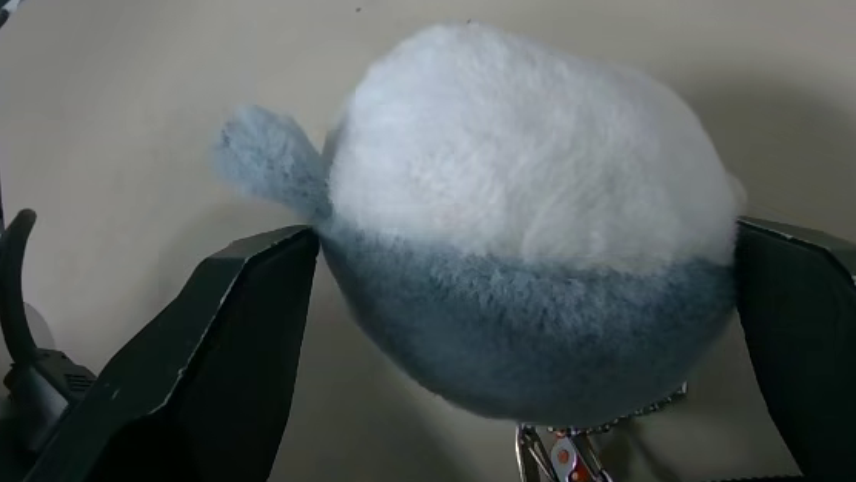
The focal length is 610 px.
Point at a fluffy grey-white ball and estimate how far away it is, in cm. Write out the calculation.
Pixel: (524, 196)
Edges: (383, 58), (678, 389)
Apparent size = √((678 − 383)² + (389 − 58)²) = 443 px
Actual size ≈ 6.6 cm
Depth = focal length × actual size ÷ apparent size = 610 × 6.6 ÷ 443 = 9.1 cm
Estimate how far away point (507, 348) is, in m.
0.082
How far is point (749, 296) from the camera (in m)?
0.085
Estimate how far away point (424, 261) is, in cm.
8.7
